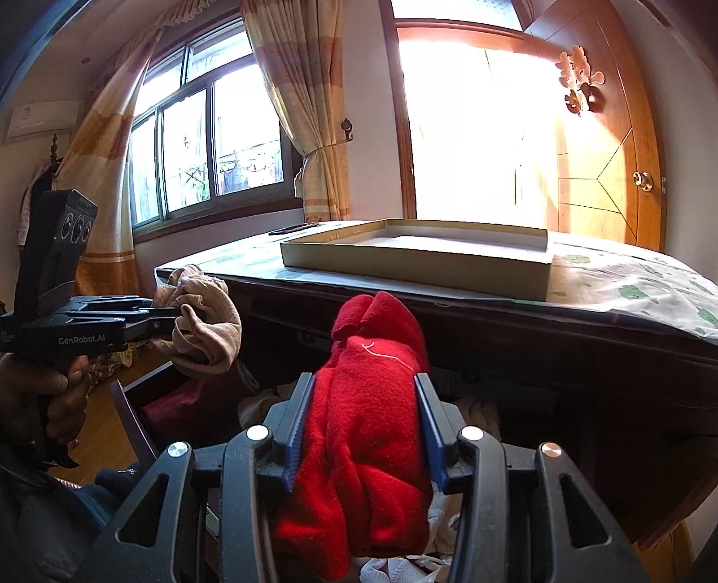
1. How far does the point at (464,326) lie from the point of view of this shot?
178 mm
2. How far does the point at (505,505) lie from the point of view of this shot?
45 mm
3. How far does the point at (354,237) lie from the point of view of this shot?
452 mm
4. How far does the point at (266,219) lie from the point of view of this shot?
1360 mm
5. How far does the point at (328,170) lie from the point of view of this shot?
1181 mm
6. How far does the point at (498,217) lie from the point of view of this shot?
2624 mm
